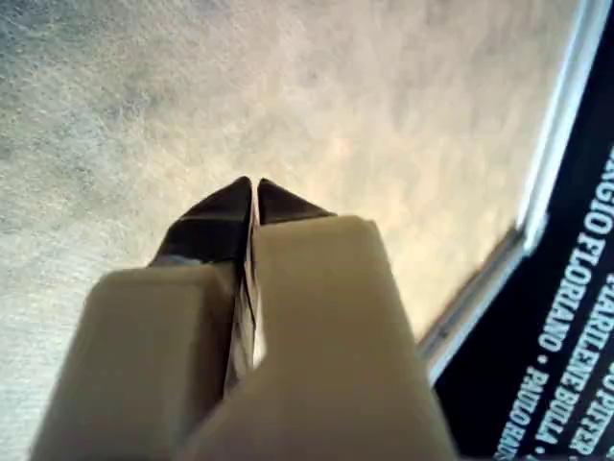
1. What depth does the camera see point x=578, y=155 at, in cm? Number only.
53.7
